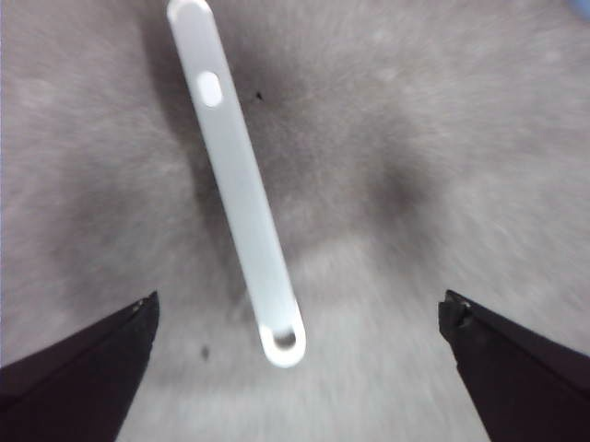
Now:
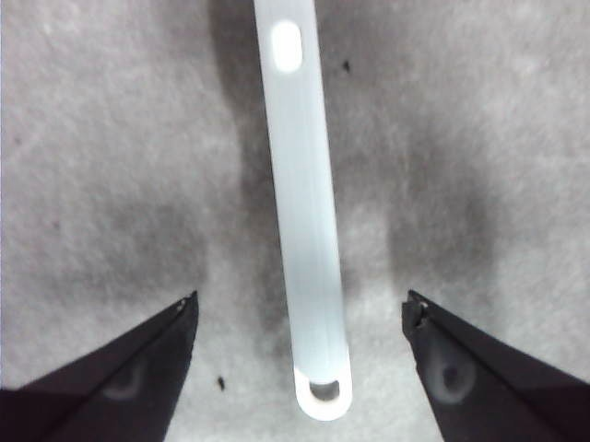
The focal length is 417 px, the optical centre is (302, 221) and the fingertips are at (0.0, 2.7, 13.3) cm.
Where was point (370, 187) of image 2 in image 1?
[293, 180]
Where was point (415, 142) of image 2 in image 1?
[319, 142]
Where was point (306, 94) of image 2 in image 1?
[230, 120]
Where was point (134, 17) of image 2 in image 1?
[92, 84]
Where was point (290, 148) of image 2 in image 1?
[226, 160]
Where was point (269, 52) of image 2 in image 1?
[199, 95]
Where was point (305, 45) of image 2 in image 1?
[223, 85]
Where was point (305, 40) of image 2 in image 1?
[222, 82]
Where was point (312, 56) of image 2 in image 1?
[230, 92]
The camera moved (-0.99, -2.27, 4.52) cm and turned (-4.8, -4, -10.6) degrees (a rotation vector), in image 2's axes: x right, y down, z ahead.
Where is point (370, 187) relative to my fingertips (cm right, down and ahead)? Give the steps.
Same point in image 1: (293, 180)
Lens distortion: small
Corrected for the turn = (293, 180) rotated by (4.8, 4, 10.6) degrees = (333, 146)
Shift in y = 146 − 187 = -41 px
Pixels from centre = 146 − 221 = -75 px
Depth = (focal length × move down − pixels from centre × move ahead) / shift = (417 × (-2.27) − (-75) × 4.52) / (-41) = (-946.59 − (-339)) / (-41) = -607.59 / (-41) = 14.8 cm
Right of the camera = (x − centre x) × depth / focal length = (370 − 302) × 14.8 / 417 = 2.4 cm
Down from the camera = (y − centre y) × depth / focal length = (187 − 221) × 14.8 / 417 = -1.2 cm
From the fingertips = (right, down, depth) − fingertips = (2.4, -1.2, 14.8) − (0.0, 2.7, 13.3) = (2.4, -3.9, 1.5) cm
Is that point where the fingertips would close? no
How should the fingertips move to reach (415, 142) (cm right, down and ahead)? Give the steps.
Same point in image 1: (319, 142)
Lens distortion: small
Corrected for the turn = (319, 142) rotated by (4.8, 4, 10.6) degrees = (367, 112)
Shift in x = 367 − 415 = -48 px
Pixels from centre = 367 − 302 = 65 px
Depth = (focal length × move right − pixels from centre × move ahead) / shift = (417 × (-0.99) − 65 × 4.52) / (-48) = (-412.83 − 293.8) / (-48) = -706.63 / (-48) = 14.7 cm
Right of the camera = (x − centre x) × depth / focal length = (415 − 302) × 14.7 / 417 = 4.0 cm
Down from the camera = (y − centre y) × depth / focal length = (142 − 221) × 14.7 / 417 = -2.8 cm
From the fingertips = (right, down, depth) − fingertips = (4.0, -2.8, 14.7) − (0.0, 2.7, 13.3) = (4.0, -5.5, 1.4) cm
Is that point where the fingertips would close? no
